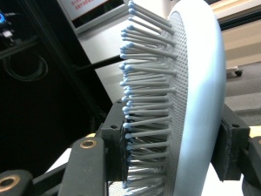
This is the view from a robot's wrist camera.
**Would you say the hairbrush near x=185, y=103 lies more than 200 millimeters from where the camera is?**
no

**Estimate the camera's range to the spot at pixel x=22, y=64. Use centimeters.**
Estimated at 140.8 centimeters.

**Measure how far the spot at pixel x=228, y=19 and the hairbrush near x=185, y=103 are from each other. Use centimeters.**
The distance is about 97.4 centimeters.

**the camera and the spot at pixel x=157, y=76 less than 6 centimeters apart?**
no

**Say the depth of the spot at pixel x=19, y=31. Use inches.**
Looks like 53.7 inches.

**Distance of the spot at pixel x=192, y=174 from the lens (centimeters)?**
7.1 centimeters.

